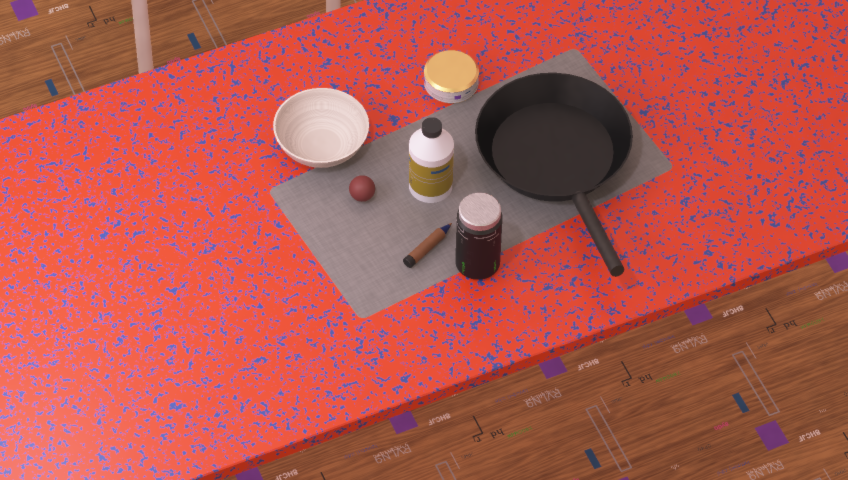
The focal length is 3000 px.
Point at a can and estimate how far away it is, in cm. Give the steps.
Location: (451, 76)
Opposite edges: (424, 76), (478, 76)
Span in the image = 478 − 424 = 54 px
Actual span ≈ 8.3 cm
Depth = focal length × actual span ÷ span in the image = 3000 × 8.3 ÷ 54 = 461.1 cm
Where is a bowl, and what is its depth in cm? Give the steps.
Location: (321, 127)
Opposite edges: (281, 147), (362, 106)
Span in the image = √((362 − 281)² + (147 − 106)²) = 91 px
Actual span ≈ 14.0 cm
Depth = focal length × actual span ÷ span in the image = 3000 × 14.0 ÷ 91 = 461.5 cm
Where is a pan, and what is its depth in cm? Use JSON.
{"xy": [557, 143], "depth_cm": 459.7}
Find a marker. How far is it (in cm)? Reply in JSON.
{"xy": [426, 246], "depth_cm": 446.2}
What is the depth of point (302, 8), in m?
5.876
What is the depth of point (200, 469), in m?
4.246
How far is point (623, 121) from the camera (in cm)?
458.2
